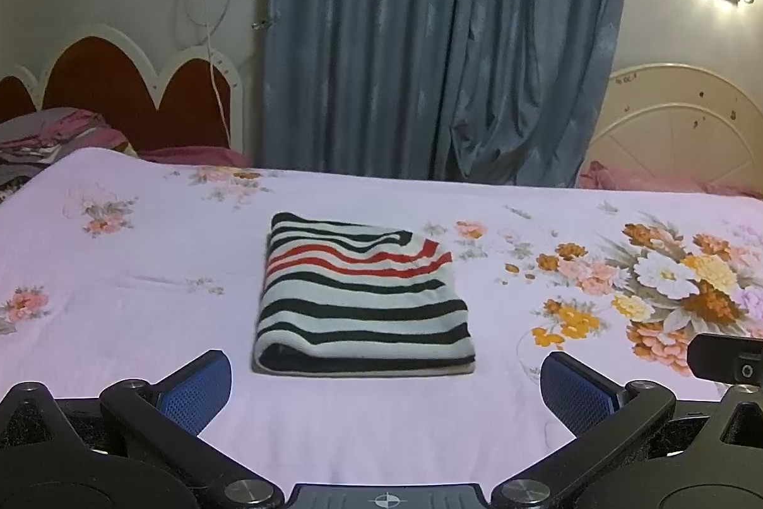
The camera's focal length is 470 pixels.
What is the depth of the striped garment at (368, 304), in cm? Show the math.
Physical size ~ 21.1 cm
Endpoints: (262, 291), (466, 316)
Size in pixels = sqrt((466 - 262)**2 + (316 - 291)**2) = 206 px
Distance from the camera = focal length * physical size / size in pixels = 470 * 21.1 / 206 = 48.1 cm
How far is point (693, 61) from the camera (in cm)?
181.8
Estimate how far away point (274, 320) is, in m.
0.436
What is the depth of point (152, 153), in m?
1.795
